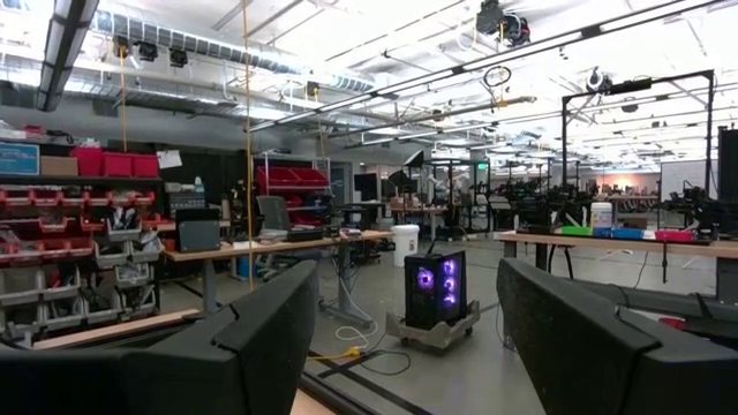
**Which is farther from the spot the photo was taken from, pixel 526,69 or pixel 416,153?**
Pixel 416,153

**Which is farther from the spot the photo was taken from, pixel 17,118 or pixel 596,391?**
Pixel 17,118

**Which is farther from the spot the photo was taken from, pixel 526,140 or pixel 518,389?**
Pixel 526,140

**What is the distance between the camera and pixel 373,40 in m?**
3.42 metres

